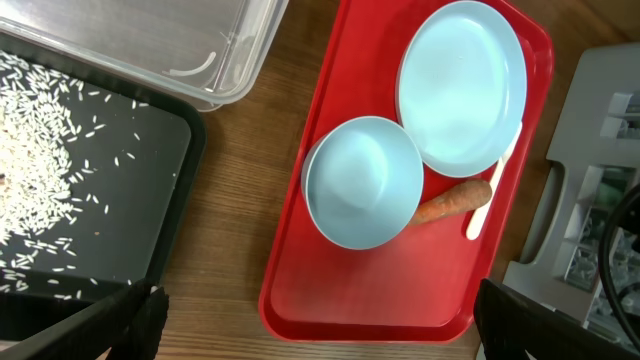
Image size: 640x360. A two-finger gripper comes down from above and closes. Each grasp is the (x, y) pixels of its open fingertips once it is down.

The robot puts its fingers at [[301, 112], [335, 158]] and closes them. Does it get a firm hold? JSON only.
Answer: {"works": true}

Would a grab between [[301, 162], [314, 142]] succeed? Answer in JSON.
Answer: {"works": false, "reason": "too_narrow"}

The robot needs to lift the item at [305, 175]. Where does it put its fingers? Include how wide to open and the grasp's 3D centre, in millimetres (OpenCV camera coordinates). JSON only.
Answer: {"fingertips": [[294, 145], [319, 159]], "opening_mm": 28, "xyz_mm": [-12, -26, 300]}

